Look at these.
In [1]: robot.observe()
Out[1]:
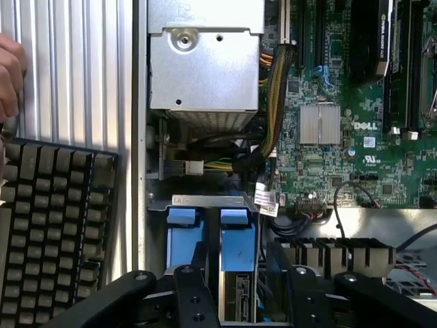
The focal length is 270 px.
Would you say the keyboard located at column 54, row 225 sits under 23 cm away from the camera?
No.
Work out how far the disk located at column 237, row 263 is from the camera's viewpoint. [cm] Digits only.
17
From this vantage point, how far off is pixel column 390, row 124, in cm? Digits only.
29
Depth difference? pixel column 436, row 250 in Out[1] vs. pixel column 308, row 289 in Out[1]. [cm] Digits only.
17
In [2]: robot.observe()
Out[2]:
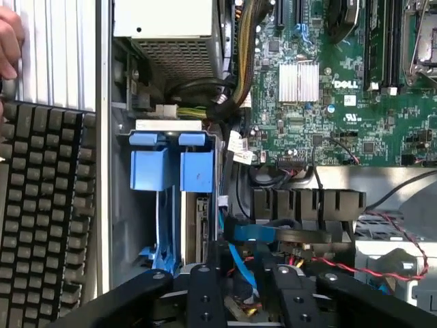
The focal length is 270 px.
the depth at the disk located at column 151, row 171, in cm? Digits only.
18
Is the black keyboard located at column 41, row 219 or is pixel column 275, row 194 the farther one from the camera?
black keyboard located at column 41, row 219
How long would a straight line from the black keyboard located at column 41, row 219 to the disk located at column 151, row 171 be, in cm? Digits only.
22
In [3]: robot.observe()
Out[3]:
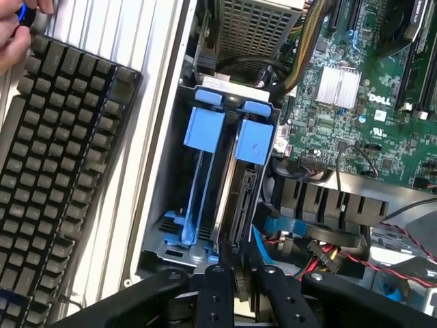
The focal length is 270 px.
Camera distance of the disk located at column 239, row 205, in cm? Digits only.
19
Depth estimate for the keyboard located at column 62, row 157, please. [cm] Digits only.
30
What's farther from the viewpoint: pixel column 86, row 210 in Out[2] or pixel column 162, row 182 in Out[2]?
pixel column 86, row 210 in Out[2]
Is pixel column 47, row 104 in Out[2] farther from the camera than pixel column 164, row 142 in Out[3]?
Yes.
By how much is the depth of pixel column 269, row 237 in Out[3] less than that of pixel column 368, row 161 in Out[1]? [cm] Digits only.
7
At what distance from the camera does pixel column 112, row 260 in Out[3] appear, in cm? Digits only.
34
